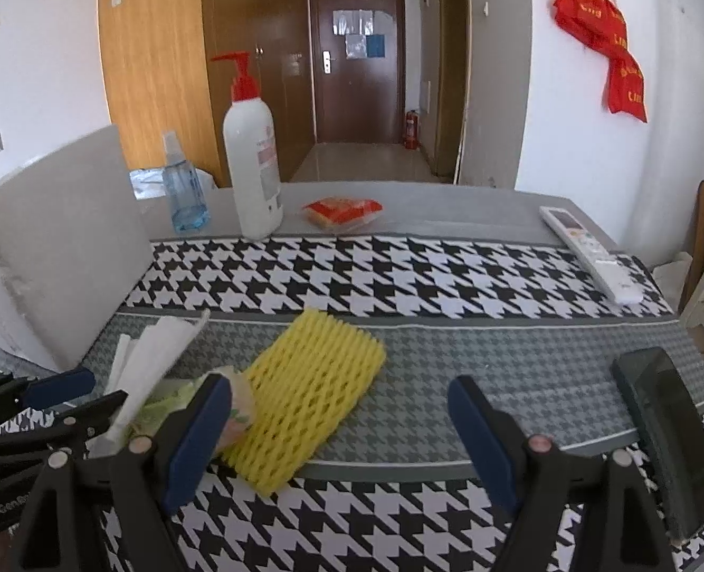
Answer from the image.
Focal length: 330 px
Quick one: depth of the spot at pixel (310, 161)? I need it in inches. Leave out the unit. 118.2
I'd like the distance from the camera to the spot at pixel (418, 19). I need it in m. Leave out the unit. 2.585
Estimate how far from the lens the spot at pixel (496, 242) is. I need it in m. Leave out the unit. 0.329
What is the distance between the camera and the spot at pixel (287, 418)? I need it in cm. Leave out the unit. 15.7
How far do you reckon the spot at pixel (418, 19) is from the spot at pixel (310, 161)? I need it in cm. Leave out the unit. 208.6
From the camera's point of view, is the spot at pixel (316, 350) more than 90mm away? yes
